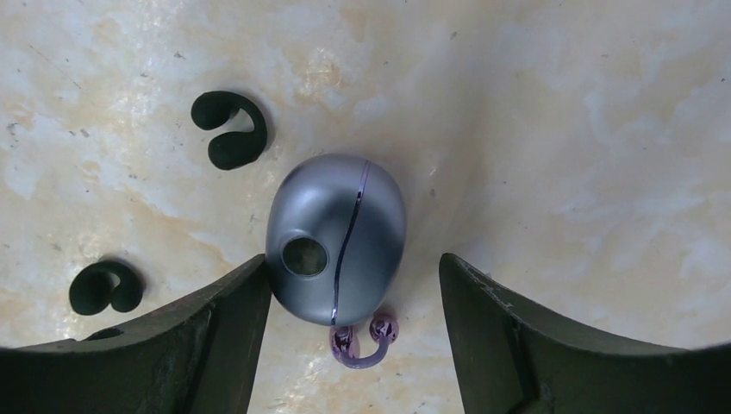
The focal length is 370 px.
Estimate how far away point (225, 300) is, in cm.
9.6
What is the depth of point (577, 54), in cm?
12.1
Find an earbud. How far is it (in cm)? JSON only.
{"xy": [234, 147], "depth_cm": 12.7}
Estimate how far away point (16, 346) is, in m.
0.186
